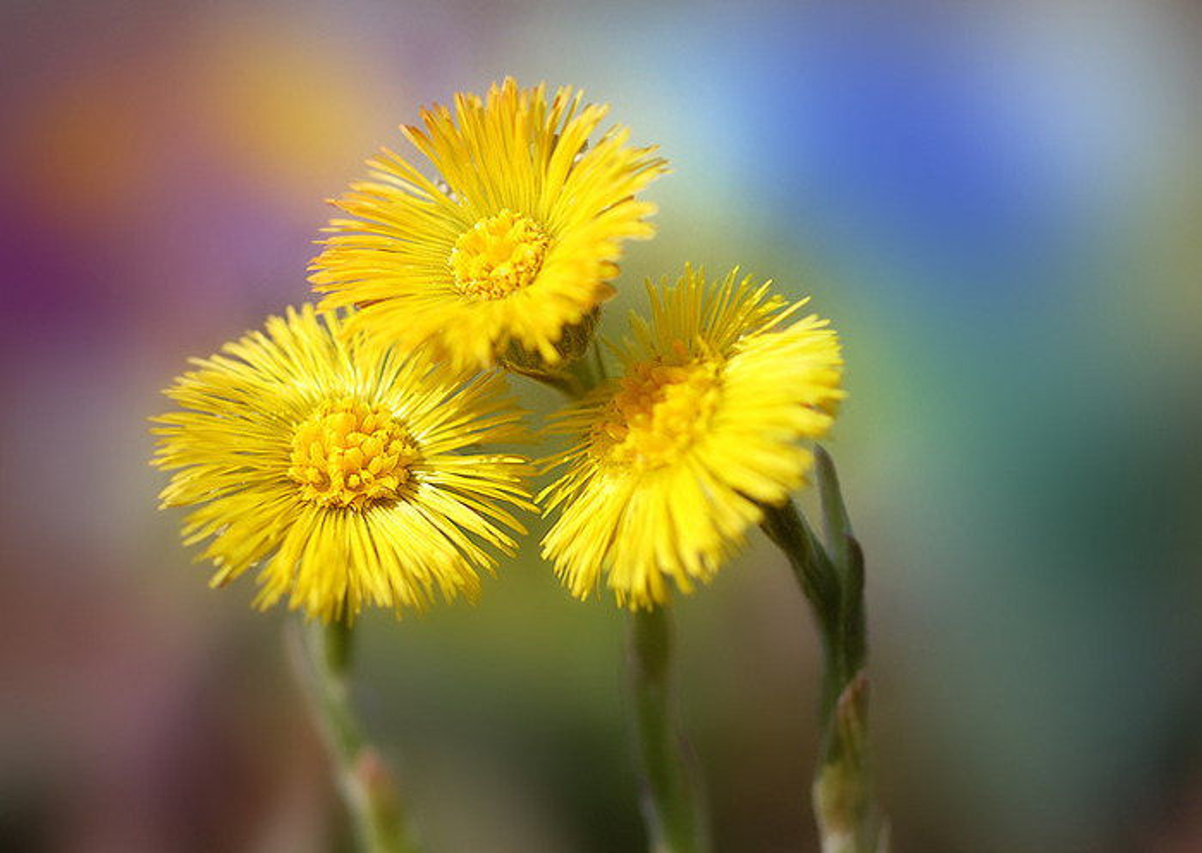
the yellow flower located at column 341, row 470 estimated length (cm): 2.7
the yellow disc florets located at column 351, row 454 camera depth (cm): 10.6
